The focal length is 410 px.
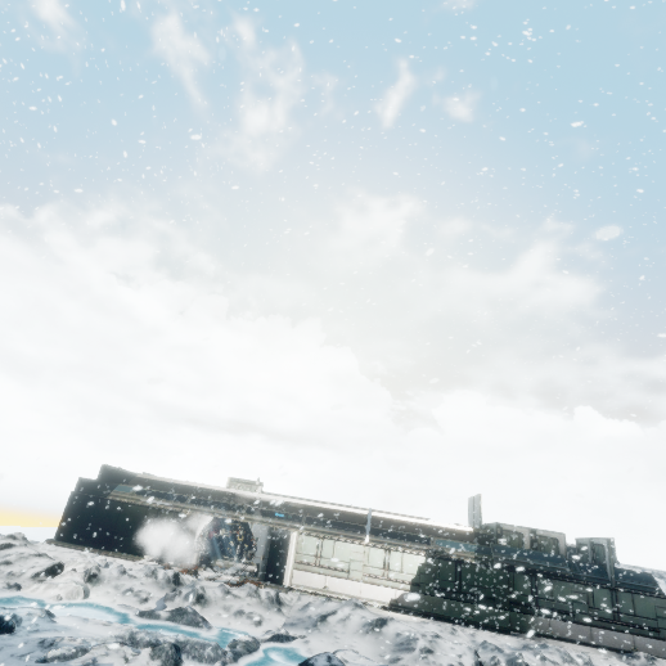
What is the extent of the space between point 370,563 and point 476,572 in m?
5.30

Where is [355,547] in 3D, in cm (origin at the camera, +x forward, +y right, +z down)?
(2150, 114, 1179)

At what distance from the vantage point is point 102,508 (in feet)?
76.3

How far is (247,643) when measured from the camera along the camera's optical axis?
13.3 meters

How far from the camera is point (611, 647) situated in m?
18.9

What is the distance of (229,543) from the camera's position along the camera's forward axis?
92.5ft

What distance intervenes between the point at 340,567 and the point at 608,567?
13481 mm

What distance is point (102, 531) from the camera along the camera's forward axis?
22.7 meters

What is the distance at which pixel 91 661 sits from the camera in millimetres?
9611

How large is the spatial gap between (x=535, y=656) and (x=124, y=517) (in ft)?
70.7

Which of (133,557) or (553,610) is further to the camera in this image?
(133,557)

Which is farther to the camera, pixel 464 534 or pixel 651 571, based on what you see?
pixel 651 571

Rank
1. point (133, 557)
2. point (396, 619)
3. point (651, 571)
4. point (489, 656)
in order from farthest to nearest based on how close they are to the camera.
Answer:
point (651, 571), point (133, 557), point (396, 619), point (489, 656)

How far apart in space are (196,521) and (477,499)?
18.5 meters

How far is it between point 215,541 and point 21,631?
21335 millimetres

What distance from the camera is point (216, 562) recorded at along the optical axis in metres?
27.2

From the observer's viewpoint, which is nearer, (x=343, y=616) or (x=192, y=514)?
(x=343, y=616)

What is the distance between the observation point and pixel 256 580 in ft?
68.3

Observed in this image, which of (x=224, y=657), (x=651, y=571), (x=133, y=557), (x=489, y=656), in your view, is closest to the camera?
(x=224, y=657)

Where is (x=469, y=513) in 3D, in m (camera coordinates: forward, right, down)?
(29.76, 9.84, 13.56)

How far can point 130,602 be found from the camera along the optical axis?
15956mm

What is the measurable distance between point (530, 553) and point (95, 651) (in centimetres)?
1990

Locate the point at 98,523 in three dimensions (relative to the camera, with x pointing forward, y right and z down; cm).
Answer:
(2286, -1390, 1158)
